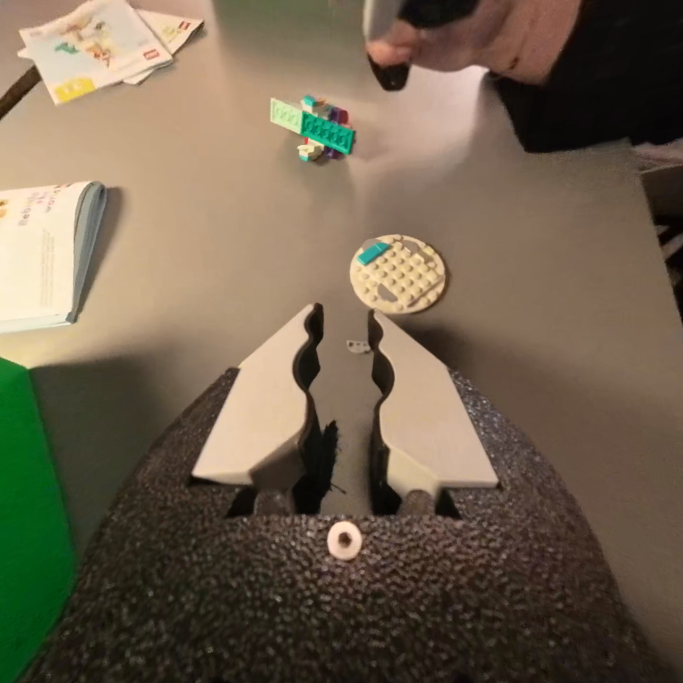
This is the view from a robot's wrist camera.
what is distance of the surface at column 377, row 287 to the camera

19.1cm

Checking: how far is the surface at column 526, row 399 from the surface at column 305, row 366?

13.5cm

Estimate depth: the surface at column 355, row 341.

18.0cm

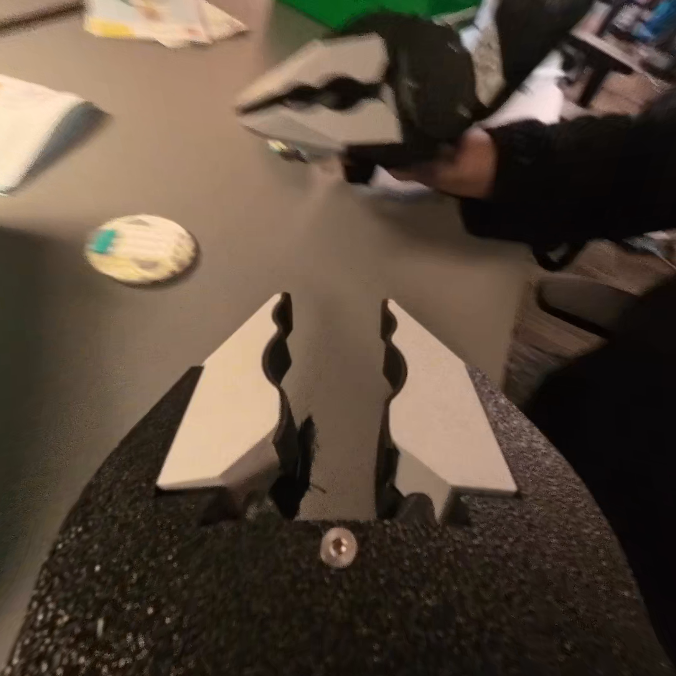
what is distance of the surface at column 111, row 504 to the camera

5.9cm

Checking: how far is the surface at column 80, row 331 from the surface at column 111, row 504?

17.4cm

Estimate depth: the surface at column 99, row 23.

35.0cm

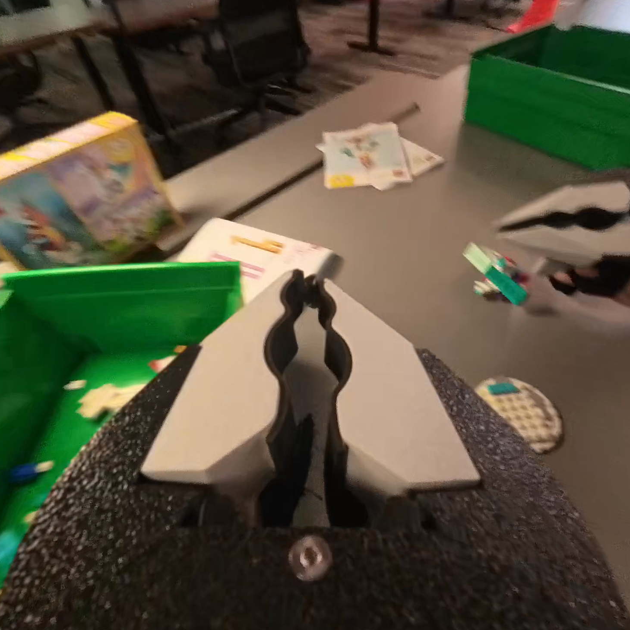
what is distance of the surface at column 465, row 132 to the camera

59.9cm

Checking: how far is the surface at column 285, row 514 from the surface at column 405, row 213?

38.6cm

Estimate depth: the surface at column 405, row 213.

47.3cm

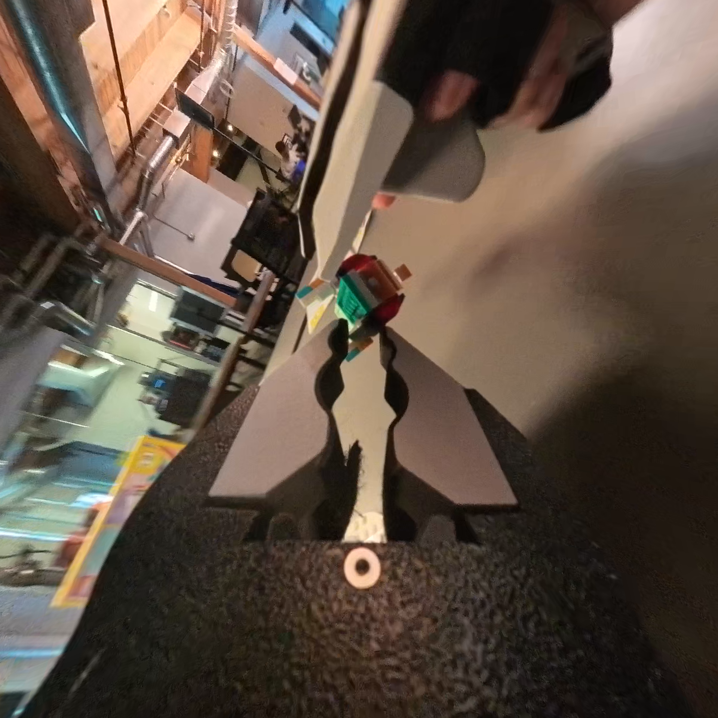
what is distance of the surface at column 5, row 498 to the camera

450.1cm

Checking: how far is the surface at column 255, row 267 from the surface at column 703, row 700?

288.9cm

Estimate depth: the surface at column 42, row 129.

303.5cm

